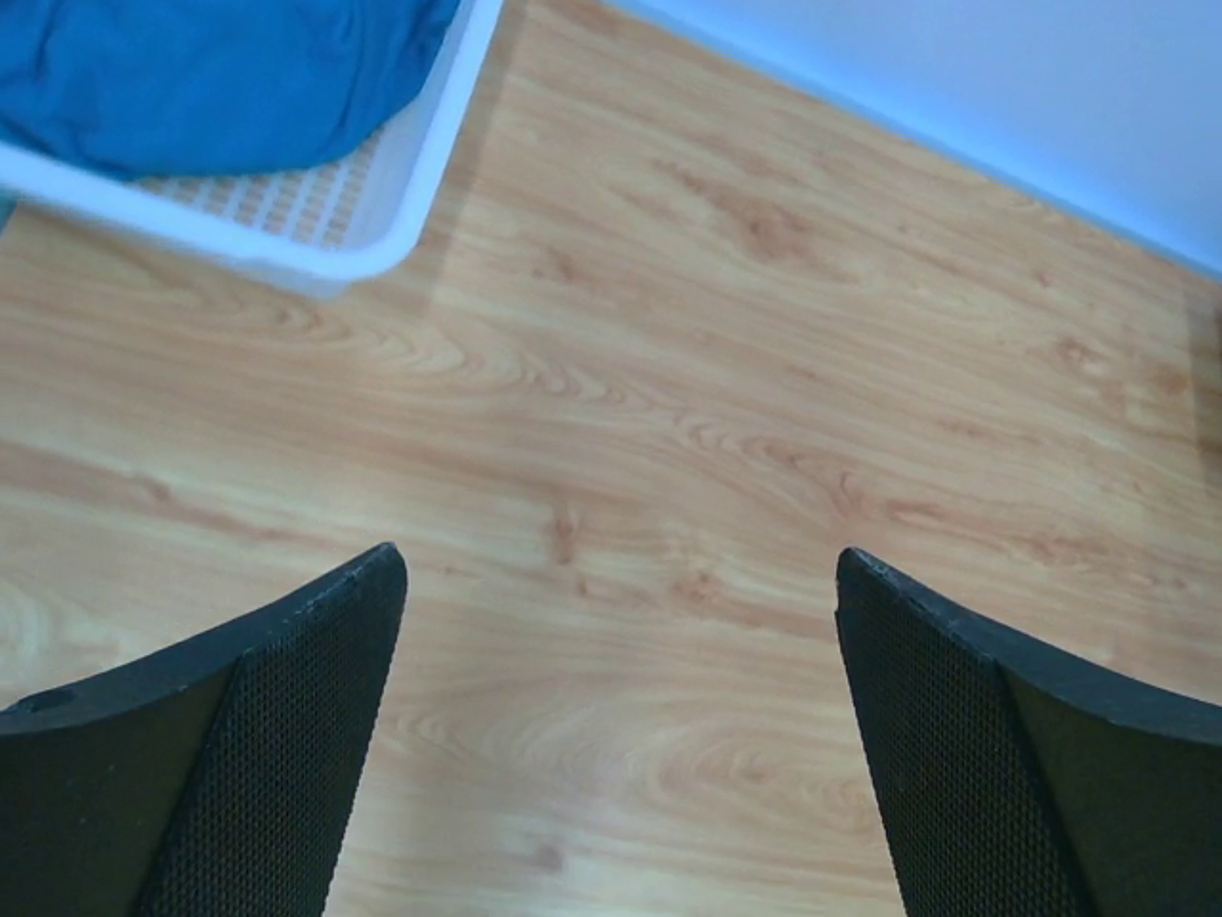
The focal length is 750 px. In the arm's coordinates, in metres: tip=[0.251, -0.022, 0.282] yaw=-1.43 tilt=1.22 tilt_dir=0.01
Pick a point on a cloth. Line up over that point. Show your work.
Cloth: at (121, 86)
Going straight down, the gripper lands at: (448, 663)
Gap right in the image ≈ -0.195 m
Gap up in the image ≈ 0.275 m
Image right, in the arm's axes = (cos(yaw), sin(yaw)) = (cos(-1.43), sin(-1.43)) = (0.140, -0.990)
Image up, in the arm's axes = (-sin(yaw), cos(yaw)) = (0.990, 0.140)
Move = gap right · image right + gap up · image up = -0.195 · (0.140, -0.990) + 0.275 · (0.990, 0.140) = (0.245, 0.232) m
New position = tip + move = (0.251, -0.022) + (0.245, 0.232) = (0.496, 0.210) m
Length of the move = √(0.245² + 0.232²) = 0.337 m
Lined up before moving (within 0.02 m)? 0.337 ≥ 0.02, so no
